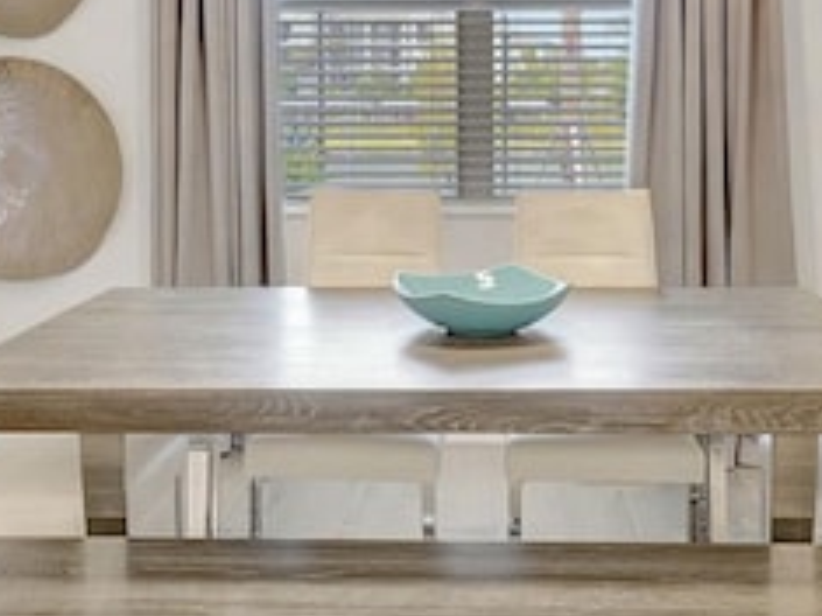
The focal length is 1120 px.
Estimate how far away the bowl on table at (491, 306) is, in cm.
194.7
